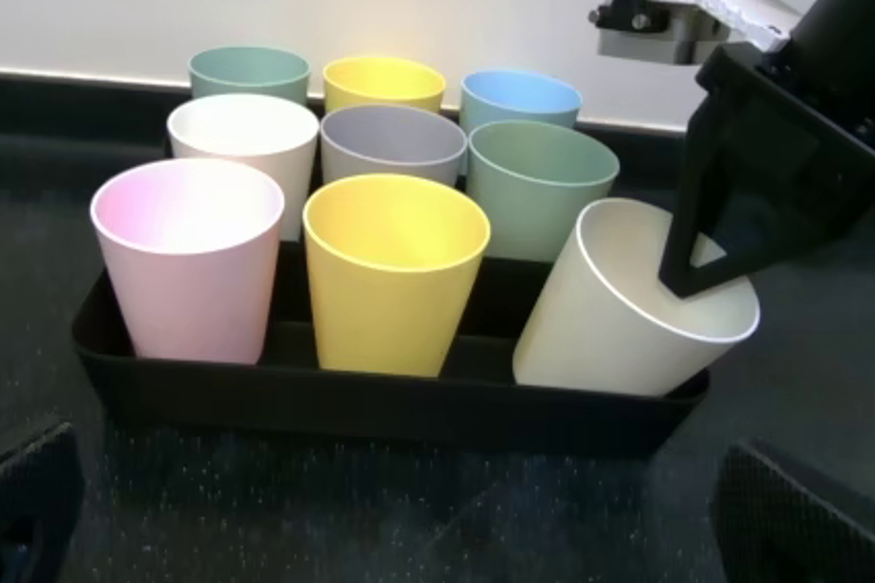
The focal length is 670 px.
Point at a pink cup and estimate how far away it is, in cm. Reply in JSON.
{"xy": [186, 213], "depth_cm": 29.5}
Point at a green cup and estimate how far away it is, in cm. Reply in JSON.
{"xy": [526, 188], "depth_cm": 31.1}
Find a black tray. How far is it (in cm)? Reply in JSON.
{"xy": [466, 408], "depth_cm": 26.4}
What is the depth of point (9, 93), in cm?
46.7
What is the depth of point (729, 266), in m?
0.25
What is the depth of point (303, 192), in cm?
34.4
